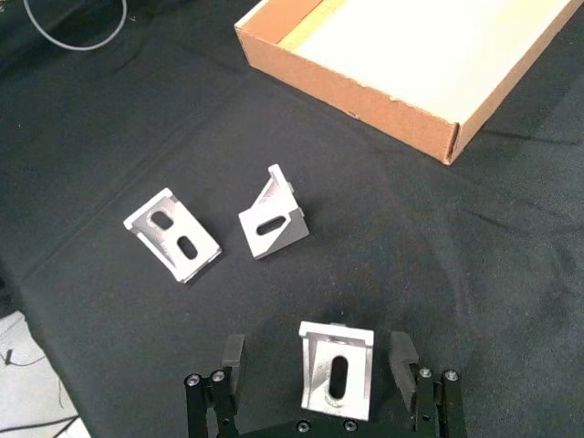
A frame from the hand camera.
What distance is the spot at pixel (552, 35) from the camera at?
Approx. 25.8 cm.
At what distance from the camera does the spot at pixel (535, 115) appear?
Approx. 24.8 cm.
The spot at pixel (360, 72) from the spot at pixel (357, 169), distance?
Approx. 9.6 cm.
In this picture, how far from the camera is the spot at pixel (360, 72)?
Approx. 29.8 cm.
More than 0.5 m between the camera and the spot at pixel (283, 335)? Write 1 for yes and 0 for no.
0
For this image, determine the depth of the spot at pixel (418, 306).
Approx. 20.9 cm.
